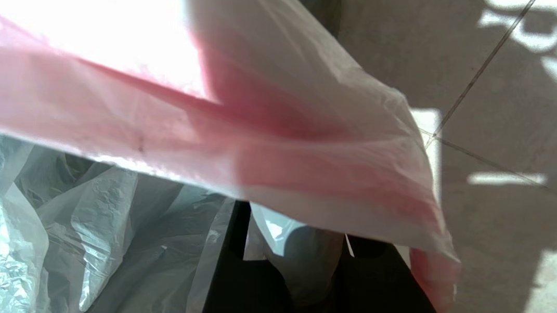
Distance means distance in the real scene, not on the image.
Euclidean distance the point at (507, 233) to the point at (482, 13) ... 20 centimetres
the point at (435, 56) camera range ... 29 centimetres
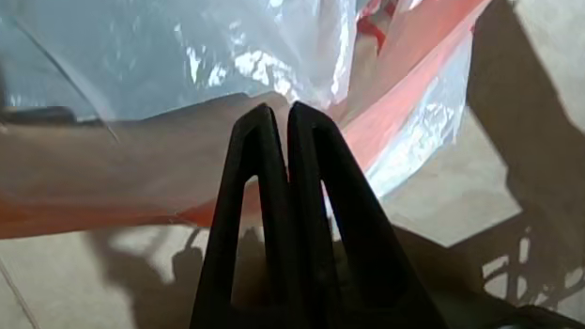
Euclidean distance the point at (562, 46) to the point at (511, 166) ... 13 centimetres
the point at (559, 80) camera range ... 64 centimetres
